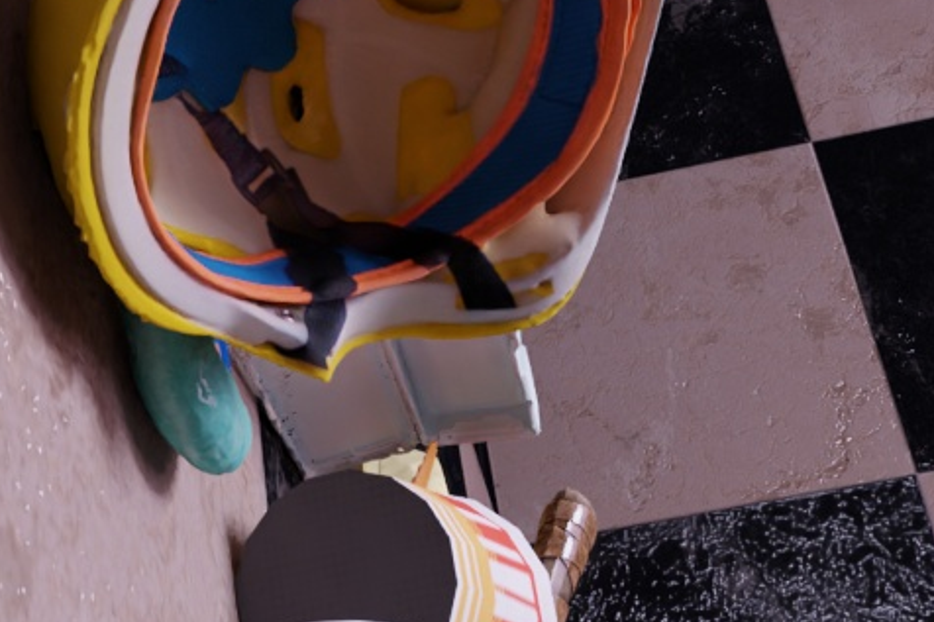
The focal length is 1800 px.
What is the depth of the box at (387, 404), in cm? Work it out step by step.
Edge pixels: (266, 416), (537, 391)
Real size ≈ 13.4 cm
Apparent size = √((537 − 266)² + (416 − 391)²) = 272 px
Depth = focal length × real size / apparent size = 1800 × 13.4 / 272 = 88.7 cm
